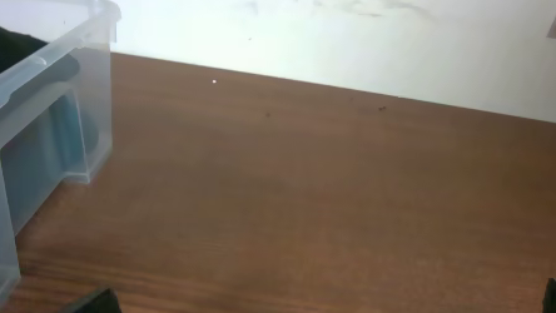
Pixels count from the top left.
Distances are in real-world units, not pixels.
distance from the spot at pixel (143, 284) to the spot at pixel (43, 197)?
11.7 cm
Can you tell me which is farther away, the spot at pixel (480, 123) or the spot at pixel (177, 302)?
the spot at pixel (480, 123)
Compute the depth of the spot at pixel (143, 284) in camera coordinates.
28.8 cm
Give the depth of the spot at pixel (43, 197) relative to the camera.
33.5 cm
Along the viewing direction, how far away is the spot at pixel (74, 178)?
36.7 cm
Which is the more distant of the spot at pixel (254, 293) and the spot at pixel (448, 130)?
the spot at pixel (448, 130)
